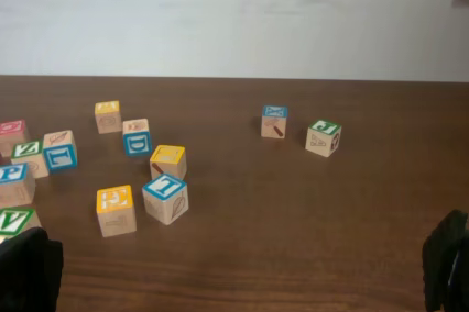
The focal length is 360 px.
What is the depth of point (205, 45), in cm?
60.1
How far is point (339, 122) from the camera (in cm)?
49.3
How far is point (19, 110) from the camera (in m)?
0.527
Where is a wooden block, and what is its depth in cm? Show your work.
Location: (115, 212)
Edge pixels: (112, 188), (119, 233)
Apparent size = sqrt((119 - 112)**2 + (233 - 188)**2) = 46 px
True size ~ 4.0 cm
Depth = focal length * true size / apparent size = 360 * 4.0 / 46 = 31.3 cm
